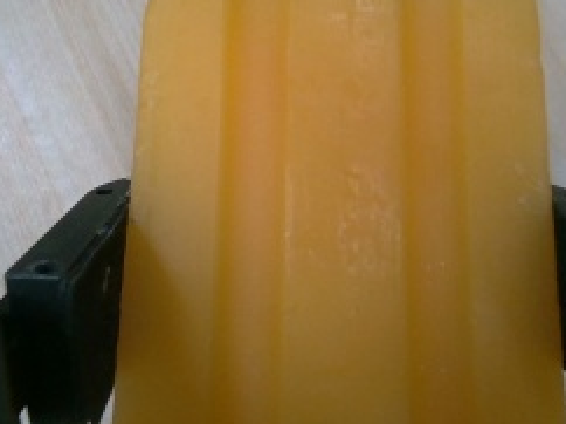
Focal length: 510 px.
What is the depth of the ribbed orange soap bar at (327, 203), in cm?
8.2
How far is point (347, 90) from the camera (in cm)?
8.3
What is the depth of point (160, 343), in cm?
7.7
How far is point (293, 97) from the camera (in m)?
0.083
